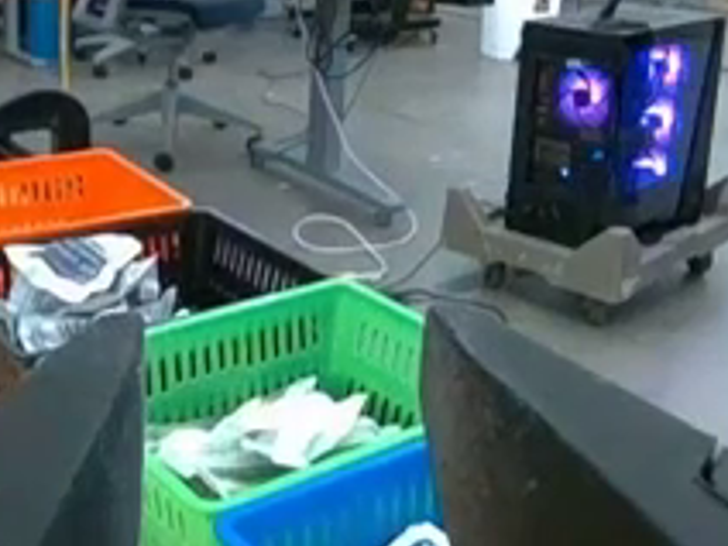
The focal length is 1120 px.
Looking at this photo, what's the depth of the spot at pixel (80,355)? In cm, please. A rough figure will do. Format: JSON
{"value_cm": 9}
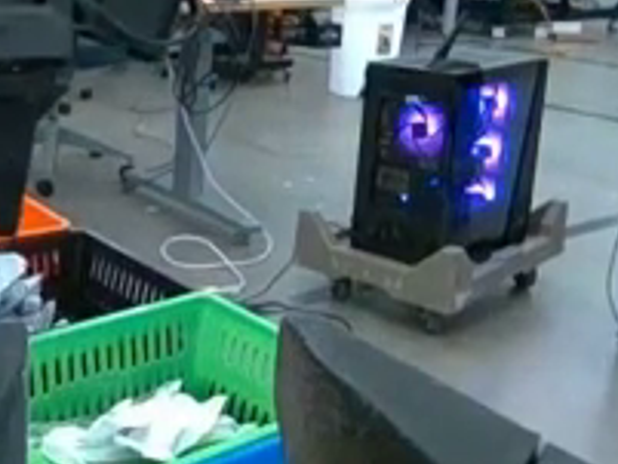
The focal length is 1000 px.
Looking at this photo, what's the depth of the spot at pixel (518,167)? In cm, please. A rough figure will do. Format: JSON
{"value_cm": 263}
